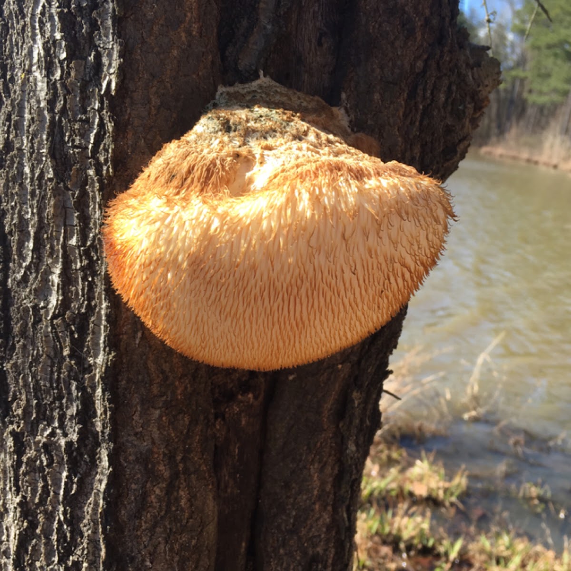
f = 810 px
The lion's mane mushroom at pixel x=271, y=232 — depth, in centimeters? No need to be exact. ~50 centimeters
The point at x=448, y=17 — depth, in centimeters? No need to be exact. ~59 centimeters
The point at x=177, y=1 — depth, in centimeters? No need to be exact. ~56 centimeters
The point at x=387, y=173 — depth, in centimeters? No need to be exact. ~52 centimeters
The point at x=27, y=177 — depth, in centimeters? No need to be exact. ~56 centimeters
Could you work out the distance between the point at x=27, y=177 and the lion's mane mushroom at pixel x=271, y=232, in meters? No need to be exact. ~0.18 meters
